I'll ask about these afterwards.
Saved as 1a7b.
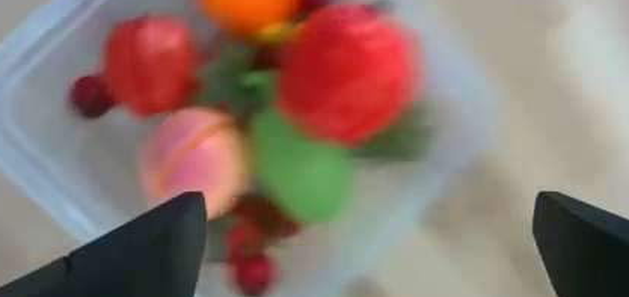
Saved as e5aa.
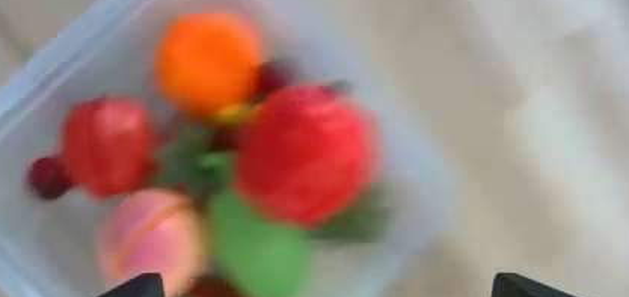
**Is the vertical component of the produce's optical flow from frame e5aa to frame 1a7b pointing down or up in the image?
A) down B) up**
B

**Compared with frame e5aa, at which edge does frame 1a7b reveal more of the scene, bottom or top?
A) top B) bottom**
B

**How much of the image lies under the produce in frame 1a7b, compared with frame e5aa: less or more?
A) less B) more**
B

